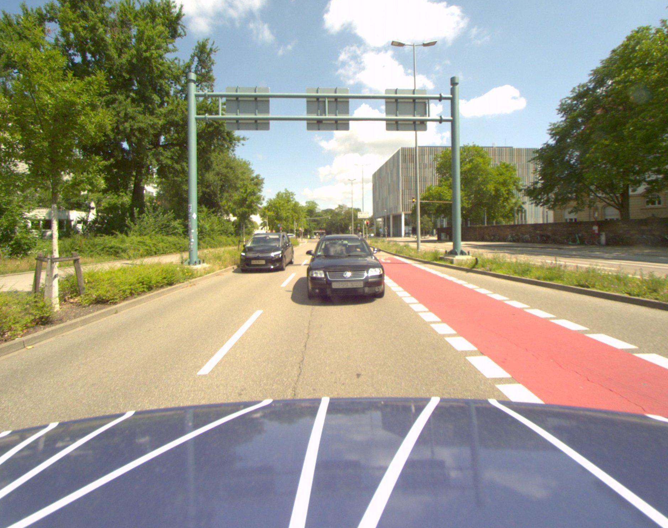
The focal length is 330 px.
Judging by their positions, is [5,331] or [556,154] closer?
[5,331]

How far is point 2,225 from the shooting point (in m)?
12.5

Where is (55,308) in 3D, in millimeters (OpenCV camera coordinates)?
(-5535, 861, 6398)

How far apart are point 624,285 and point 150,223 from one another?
2274 centimetres

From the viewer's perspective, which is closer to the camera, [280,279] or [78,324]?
[78,324]

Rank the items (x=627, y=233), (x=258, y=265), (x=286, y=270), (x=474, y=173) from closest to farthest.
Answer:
1. (x=258, y=265)
2. (x=286, y=270)
3. (x=627, y=233)
4. (x=474, y=173)

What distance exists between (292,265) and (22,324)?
452 inches

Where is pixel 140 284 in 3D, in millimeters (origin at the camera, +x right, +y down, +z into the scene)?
(-4939, 507, 8247)

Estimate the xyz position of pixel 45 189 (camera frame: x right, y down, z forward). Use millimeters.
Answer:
(-5521, -1428, 5977)

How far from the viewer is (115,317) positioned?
674 centimetres

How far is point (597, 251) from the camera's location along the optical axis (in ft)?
82.2

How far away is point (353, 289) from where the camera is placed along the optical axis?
6.68 m

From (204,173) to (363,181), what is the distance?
26456 mm

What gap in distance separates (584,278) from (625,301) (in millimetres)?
2249

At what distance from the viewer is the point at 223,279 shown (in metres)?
12.1

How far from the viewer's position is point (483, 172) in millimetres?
46698

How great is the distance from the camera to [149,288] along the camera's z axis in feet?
27.6

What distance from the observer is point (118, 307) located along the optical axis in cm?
729

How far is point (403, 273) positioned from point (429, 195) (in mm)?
41963

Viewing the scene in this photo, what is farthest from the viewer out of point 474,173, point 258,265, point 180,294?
point 474,173

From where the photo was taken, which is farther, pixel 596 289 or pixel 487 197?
pixel 487 197

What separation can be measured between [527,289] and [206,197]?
35705mm

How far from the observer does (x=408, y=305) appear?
23.9 ft
